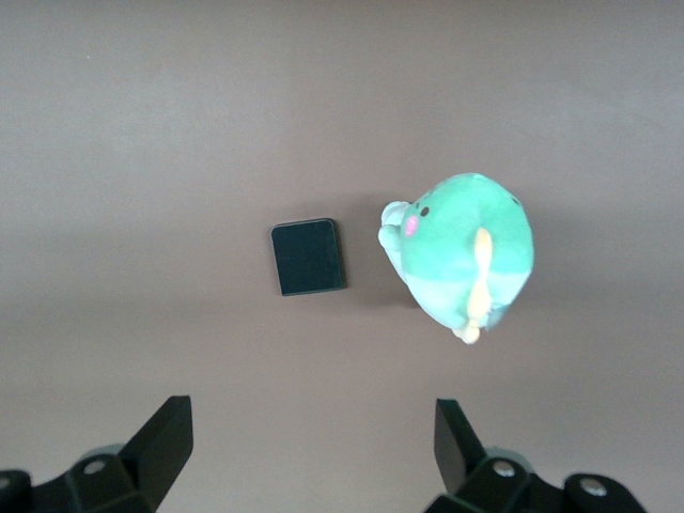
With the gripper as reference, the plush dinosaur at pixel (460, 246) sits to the right.
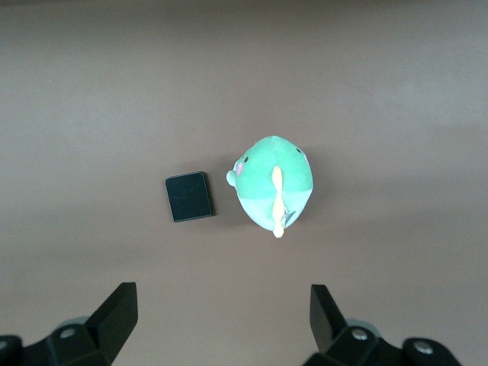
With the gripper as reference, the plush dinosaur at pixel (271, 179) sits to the right.
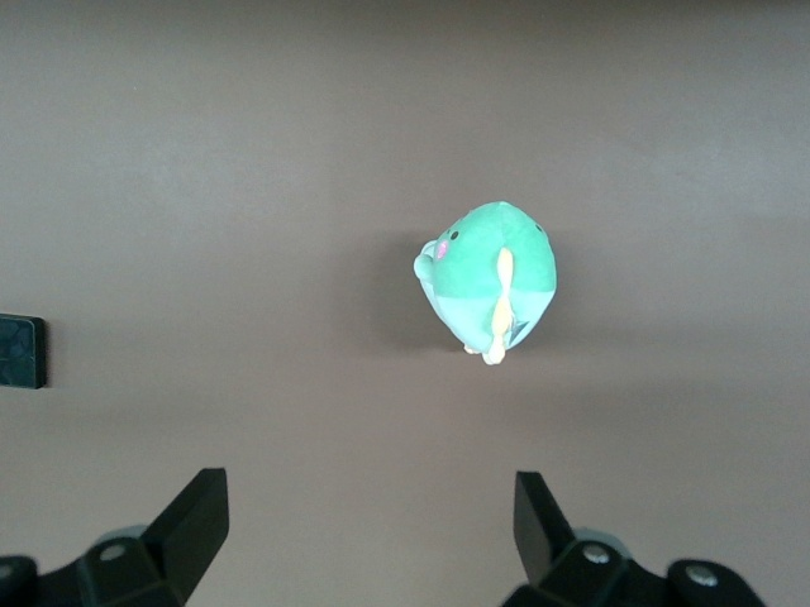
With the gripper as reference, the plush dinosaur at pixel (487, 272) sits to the right.
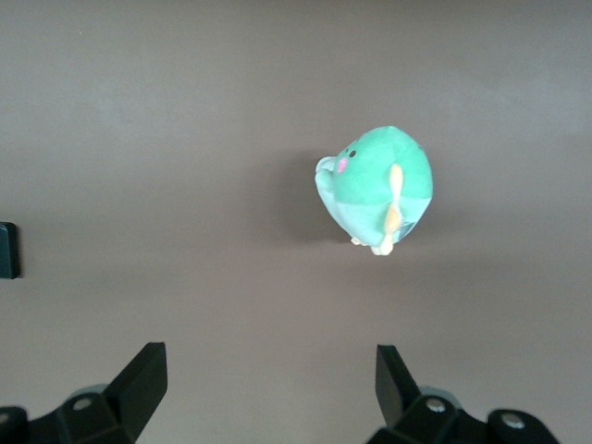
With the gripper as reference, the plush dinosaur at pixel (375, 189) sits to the right.
